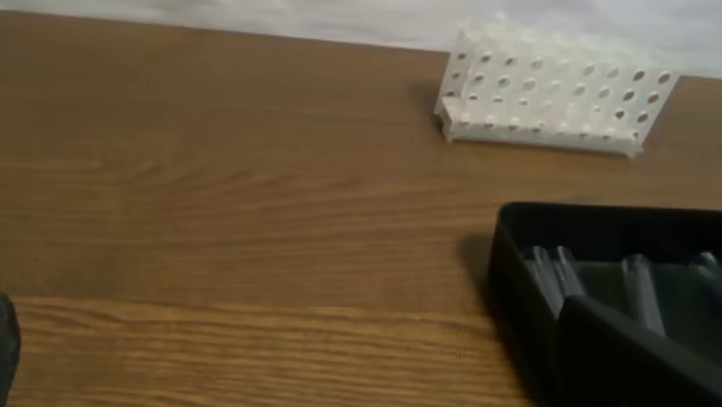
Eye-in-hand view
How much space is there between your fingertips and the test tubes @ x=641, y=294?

33.5 centimetres

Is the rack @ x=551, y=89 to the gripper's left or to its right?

Right

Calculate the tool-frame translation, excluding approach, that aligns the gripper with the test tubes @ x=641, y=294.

Right by 21.7 centimetres, down by 16.9 centimetres

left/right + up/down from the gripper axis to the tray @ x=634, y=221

Right by 21.8 centimetres, down by 13.4 centimetres

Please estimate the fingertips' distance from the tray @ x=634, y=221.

33.6 centimetres

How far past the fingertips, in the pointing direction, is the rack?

36.5 centimetres

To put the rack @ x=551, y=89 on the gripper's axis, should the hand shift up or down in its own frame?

Down

